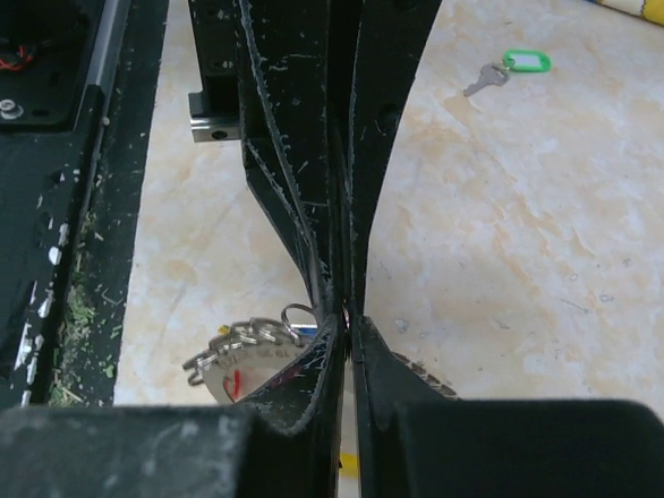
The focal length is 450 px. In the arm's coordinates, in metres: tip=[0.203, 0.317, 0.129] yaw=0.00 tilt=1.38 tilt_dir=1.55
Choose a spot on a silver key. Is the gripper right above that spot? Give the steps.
Silver key: at (494, 75)
Going straight down, the gripper lands at: (325, 400)
Error right in the picture ≈ 0.136 m
Error up in the picture ≈ 0.281 m
Picture right, in the arm's axes = (cos(yaw), sin(yaw)) = (cos(0.00), sin(0.00)) = (1.000, 0.000)
Picture up, in the arm's axes = (-sin(yaw), cos(yaw)) = (0.000, 1.000)
Move = error right · picture right + error up · picture up = 0.136 · (1.000, 0.000) + 0.281 · (0.000, 1.000) = (0.136, 0.281) m
Target = tip + move = (0.203, 0.317) + (0.136, 0.281) = (0.339, 0.598) m
Distance to move = √(0.136² + 0.281²) = 0.312 m
Lined up (within 0.02 m)? 0.312 ≥ 0.02, so no
